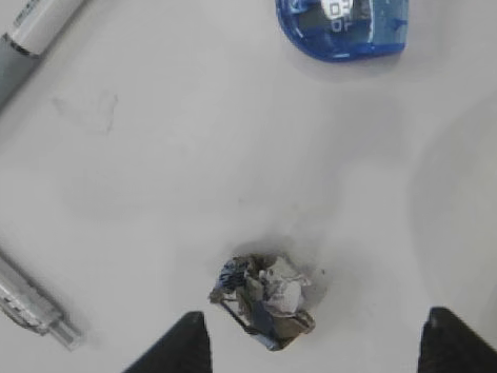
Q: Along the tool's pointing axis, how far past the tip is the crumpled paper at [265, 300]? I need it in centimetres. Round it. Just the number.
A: 5
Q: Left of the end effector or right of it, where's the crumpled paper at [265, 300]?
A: left
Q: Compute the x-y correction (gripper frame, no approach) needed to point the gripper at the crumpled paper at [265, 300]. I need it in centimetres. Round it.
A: 2 left, 3 down
